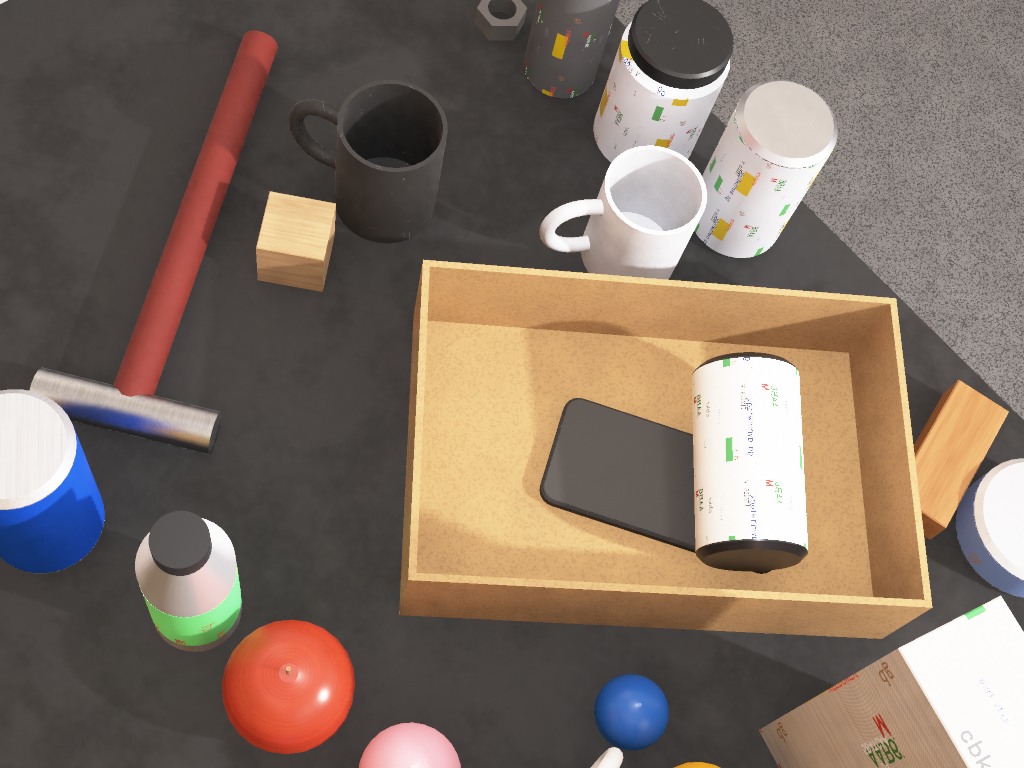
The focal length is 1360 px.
the can at (764, 166) camera depth = 844 mm
farther one between the nut at (497, 25) and the bottle at (190, 581) = The nut
direct distance the nut at (497, 25)–the bottle at (190, 581) = 484 mm
range the can at (764, 166) to the surface at (775, 381) = 136 mm
the ball at (631, 712) z distance from camera = 763 mm
viewer distance to the surface at (880, 735) = 670 mm
the surface at (775, 381) depth value = 817 mm
